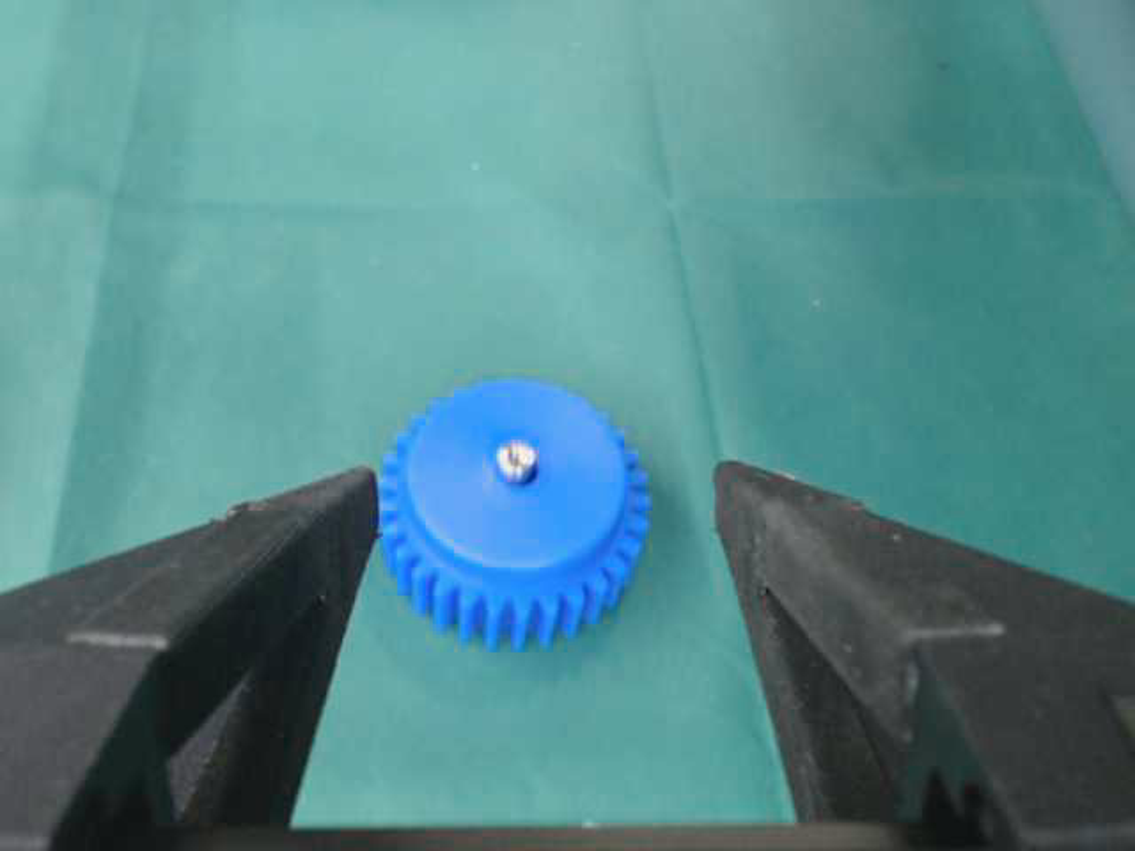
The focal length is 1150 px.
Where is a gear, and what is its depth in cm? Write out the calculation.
Position in the image: (515, 497)
Edge pixels: (515, 380), (515, 648)
Apparent span = 648 - 380 = 268 px
True span ≈ 9.2 cm
Depth = focal length × true span / apparent span = 1150 × 9.2 / 268 = 39.5 cm
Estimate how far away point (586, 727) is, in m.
0.374
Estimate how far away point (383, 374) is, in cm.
44.3
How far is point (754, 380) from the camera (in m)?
0.457
